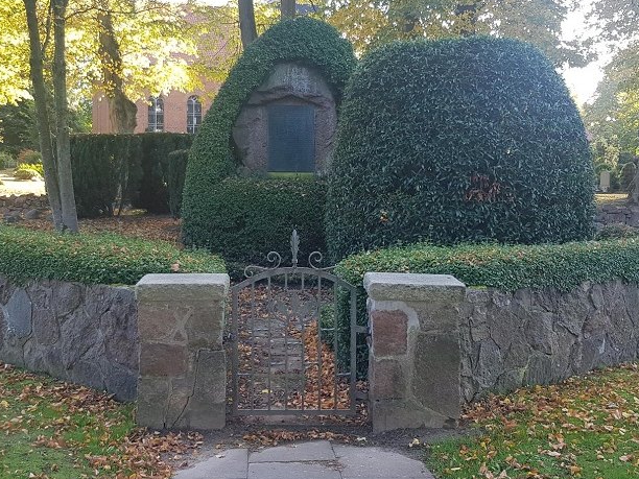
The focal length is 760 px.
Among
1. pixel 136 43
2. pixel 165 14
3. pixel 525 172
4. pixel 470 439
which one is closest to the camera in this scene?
pixel 470 439

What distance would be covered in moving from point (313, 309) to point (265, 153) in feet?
12.7

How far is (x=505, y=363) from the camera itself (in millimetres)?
5900

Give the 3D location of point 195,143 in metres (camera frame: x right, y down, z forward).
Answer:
(-1.84, -1.42, 11.29)

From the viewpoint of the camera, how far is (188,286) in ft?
16.5

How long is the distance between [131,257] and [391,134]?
3107 mm

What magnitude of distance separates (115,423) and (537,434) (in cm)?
284

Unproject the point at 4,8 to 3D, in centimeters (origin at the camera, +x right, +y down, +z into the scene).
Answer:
(-653, -479, 1568)

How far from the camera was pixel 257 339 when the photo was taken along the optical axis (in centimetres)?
726

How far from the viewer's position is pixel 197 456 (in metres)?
4.78

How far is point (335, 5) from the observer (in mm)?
17730

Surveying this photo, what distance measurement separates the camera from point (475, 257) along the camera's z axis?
6.13 metres

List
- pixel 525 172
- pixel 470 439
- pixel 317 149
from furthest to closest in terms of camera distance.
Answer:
pixel 317 149
pixel 525 172
pixel 470 439

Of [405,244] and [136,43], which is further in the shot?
[136,43]

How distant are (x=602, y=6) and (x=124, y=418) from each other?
58.7 ft

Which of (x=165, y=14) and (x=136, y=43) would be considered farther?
(x=136, y=43)

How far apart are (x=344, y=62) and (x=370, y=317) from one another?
690 cm

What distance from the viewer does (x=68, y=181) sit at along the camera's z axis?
40.0ft

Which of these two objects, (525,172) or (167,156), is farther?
(167,156)

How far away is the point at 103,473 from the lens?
4.43 m

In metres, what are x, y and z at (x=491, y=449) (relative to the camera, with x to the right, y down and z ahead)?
(1.08, 1.32, 4.83)

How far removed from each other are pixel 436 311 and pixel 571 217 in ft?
11.0

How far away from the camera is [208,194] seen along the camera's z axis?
10.9m
